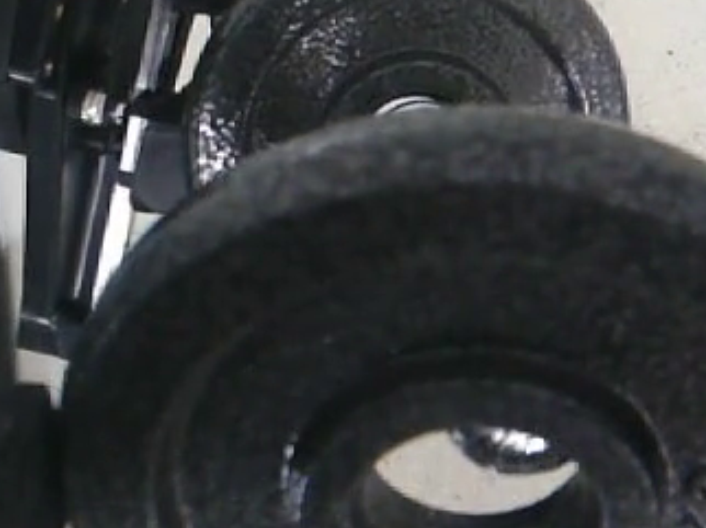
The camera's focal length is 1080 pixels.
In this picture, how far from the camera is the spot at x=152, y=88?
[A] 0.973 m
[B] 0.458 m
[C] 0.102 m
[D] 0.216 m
[D] 0.216 m
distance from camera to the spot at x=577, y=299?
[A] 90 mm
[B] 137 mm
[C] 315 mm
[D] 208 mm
[A] 90 mm
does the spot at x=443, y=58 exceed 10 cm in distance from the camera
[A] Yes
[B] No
[A] Yes
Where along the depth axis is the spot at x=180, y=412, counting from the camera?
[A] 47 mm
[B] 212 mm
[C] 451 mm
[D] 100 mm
[D] 100 mm
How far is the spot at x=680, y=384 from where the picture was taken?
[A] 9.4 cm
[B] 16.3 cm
[A] 9.4 cm
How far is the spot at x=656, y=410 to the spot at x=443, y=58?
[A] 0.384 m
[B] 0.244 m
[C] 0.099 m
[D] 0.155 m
[C] 0.099 m
